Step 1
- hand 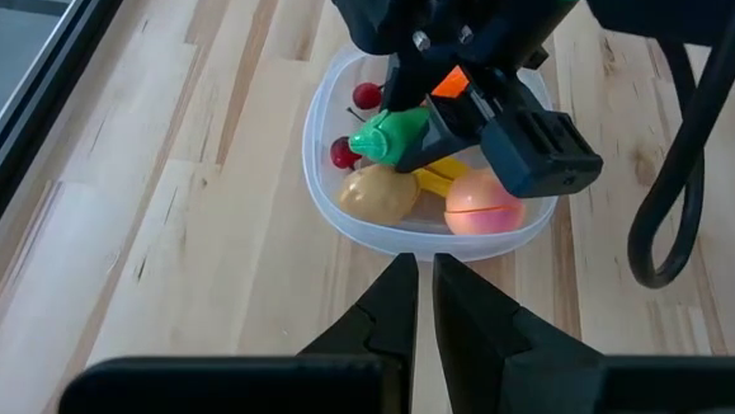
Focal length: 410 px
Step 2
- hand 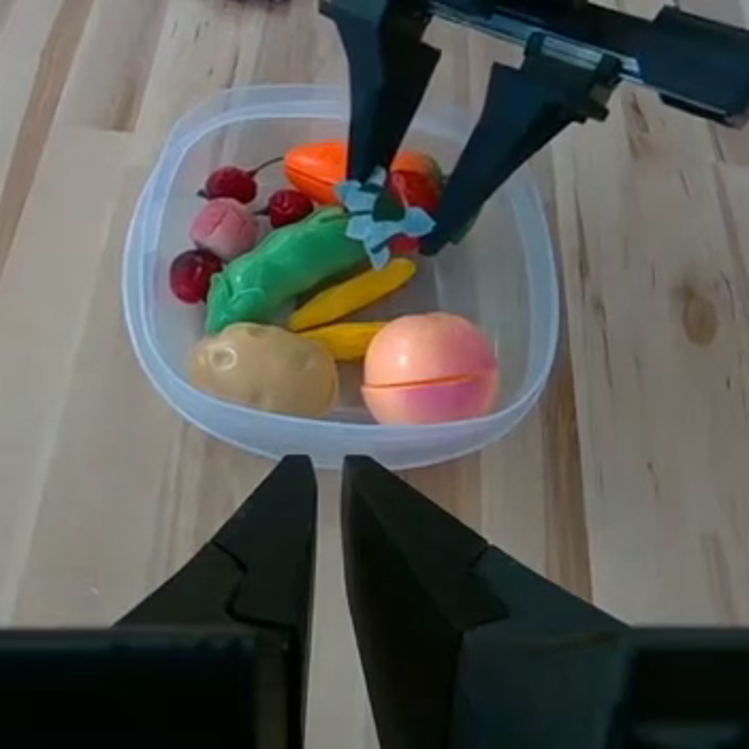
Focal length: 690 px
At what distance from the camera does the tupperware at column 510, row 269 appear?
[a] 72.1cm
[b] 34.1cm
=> b
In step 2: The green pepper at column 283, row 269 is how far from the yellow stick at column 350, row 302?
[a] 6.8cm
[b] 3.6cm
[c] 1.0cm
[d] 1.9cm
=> b
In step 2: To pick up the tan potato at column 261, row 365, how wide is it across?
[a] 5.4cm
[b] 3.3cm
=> b
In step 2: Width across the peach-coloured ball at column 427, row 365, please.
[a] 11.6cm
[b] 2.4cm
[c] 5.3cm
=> c
